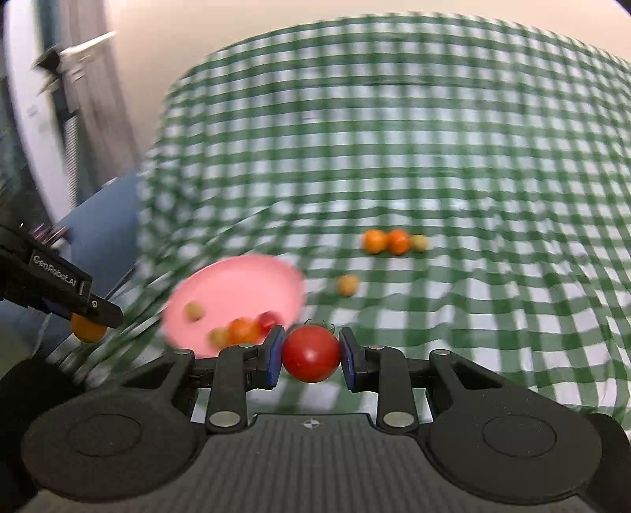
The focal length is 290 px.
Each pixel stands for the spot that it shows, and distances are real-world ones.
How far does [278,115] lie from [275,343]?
643 millimetres

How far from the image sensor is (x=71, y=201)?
0.66 meters

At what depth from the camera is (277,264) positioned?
433 mm

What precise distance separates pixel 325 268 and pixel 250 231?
0.626 feet

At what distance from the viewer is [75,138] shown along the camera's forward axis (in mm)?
614

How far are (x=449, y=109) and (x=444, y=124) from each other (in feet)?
0.14

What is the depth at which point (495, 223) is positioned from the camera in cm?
45.2

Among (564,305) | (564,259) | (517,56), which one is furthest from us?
(517,56)

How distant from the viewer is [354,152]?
0.61 m

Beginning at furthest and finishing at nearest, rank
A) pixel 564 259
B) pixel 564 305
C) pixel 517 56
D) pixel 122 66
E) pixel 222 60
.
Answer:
pixel 122 66
pixel 222 60
pixel 517 56
pixel 564 259
pixel 564 305

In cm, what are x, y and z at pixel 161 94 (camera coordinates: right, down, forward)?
(-55.7, -62.1, 84.4)

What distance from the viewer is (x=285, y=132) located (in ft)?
2.08

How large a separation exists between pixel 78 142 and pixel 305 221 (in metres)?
0.80

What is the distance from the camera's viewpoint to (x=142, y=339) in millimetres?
363

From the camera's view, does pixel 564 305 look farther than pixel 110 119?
No

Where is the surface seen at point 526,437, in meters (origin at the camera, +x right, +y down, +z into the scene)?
(0.044, 0.036, 0.041)

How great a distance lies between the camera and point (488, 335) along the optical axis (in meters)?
0.29

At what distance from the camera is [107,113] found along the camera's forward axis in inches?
30.71

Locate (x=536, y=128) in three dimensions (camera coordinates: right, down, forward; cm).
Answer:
(50.8, -31.0, 47.4)

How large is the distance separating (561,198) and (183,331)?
2.342 ft

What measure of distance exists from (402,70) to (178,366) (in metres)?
0.71

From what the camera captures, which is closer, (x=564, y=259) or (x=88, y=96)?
(x=564, y=259)

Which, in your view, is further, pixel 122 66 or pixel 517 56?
pixel 122 66
